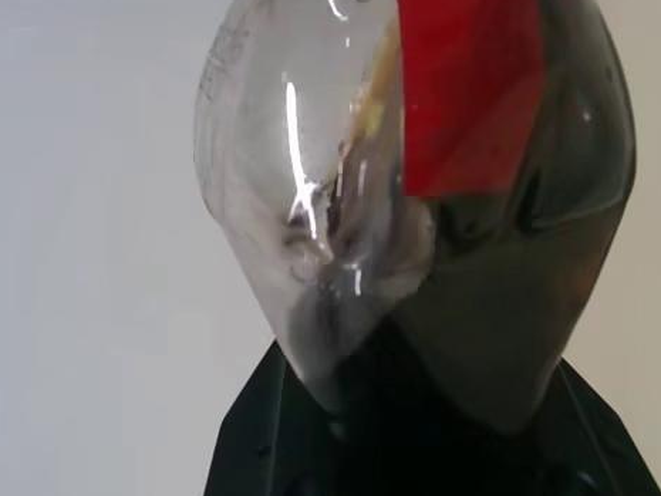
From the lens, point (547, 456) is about 6.4 cm away.
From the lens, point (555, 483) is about 6.2 cm away.
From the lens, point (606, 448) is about 6.5 cm away.
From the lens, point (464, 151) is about 6.0 cm away.
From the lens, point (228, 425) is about 6.8 cm away.
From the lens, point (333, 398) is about 6.4 cm away.
